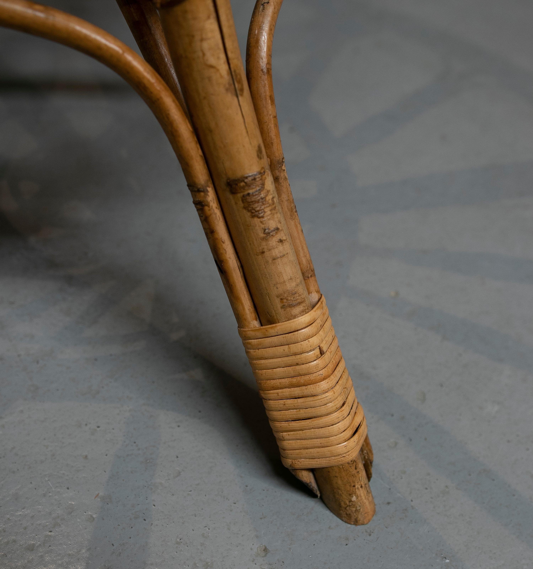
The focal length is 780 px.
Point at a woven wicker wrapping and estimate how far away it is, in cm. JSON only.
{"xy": [307, 390], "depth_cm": 41.6}
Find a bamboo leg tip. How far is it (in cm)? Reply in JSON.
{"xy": [347, 491], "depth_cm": 44.1}
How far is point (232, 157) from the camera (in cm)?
38.2
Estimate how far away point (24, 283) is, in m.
0.58
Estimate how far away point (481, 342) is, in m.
0.55
